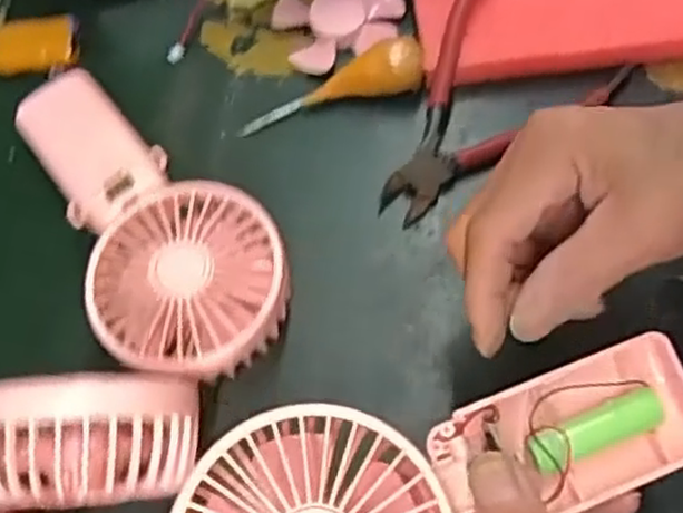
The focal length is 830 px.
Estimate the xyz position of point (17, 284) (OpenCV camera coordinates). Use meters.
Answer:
(-0.225, 0.019, 0.581)

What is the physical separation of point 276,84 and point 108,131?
0.097m

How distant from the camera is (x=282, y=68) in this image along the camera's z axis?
0.456 meters

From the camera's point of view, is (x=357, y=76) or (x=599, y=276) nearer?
(x=599, y=276)

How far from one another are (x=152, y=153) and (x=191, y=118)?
1.73 inches

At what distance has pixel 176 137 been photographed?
17.76 inches

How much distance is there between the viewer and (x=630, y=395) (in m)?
0.297

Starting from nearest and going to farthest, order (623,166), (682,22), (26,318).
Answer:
1. (623,166)
2. (682,22)
3. (26,318)

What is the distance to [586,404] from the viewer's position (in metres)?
0.297

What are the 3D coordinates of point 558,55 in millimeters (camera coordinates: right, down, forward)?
(114, -106, 426)

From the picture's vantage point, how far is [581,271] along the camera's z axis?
0.291 m

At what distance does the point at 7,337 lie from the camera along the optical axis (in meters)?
0.578

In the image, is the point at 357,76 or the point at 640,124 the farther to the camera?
the point at 357,76

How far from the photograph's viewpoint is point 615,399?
29.7 cm

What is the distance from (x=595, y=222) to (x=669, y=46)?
18.9 cm

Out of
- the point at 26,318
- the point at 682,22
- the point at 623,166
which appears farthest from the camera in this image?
the point at 26,318

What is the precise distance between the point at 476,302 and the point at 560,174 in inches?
2.15

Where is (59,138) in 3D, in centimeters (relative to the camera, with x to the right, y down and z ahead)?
(-14.1, -5.9, 41.4)

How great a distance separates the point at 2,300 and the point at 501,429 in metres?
0.409

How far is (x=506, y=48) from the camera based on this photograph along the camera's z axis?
0.426 metres

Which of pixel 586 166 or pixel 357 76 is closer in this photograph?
pixel 586 166

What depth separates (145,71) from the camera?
462mm

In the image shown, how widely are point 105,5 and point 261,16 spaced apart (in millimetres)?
98
